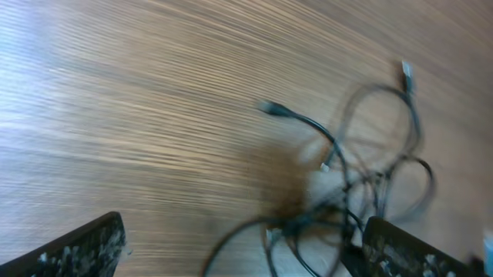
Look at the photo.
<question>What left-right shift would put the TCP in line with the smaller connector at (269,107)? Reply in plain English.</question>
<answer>Seen from the wrist camera, the smaller connector at (269,107) is offset from the fingertips by 0.019 m right.</answer>
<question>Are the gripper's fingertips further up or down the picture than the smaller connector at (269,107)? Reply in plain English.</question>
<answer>In the picture, the gripper's fingertips appear further down.</answer>
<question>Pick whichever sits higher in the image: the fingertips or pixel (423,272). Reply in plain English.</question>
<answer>The fingertips are higher in the image.</answer>
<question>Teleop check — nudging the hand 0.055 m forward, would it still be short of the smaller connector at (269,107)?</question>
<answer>Yes.</answer>
